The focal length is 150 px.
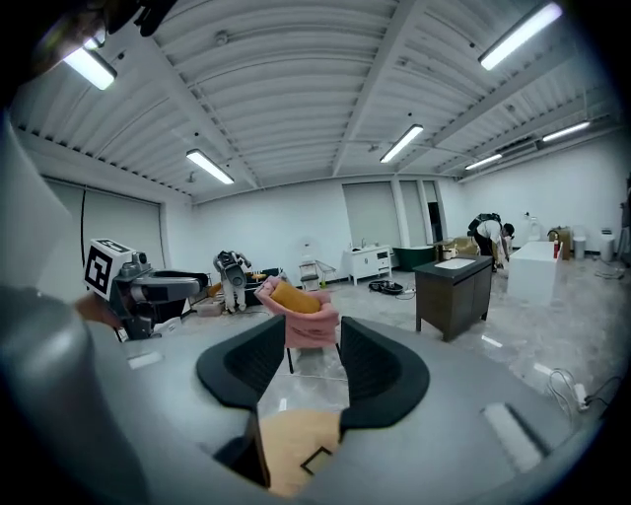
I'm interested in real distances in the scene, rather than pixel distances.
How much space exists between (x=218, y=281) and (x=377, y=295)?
3934 mm

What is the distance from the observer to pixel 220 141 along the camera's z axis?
1.619 metres

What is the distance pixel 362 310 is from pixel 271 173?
342.3 centimetres

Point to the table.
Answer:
(287, 434)

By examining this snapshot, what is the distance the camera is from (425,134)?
2.088 metres

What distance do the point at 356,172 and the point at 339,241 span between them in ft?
6.162

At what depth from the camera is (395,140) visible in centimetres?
235.5

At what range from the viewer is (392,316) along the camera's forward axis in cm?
183.2

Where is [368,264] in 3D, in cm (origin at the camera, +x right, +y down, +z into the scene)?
(128.8, 40.3, 341.9)

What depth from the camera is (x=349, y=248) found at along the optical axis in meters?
3.810

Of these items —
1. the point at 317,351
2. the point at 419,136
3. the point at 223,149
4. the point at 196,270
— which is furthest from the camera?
the point at 196,270

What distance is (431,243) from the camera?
4.083m

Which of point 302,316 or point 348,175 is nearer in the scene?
point 302,316

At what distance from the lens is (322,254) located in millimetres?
3811

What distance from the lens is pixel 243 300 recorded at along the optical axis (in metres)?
2.867

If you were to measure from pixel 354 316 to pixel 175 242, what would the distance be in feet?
13.326

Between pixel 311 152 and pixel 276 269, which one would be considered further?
pixel 276 269

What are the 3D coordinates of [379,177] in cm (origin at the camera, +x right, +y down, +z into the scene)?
(188.0, -205.5, 388.2)
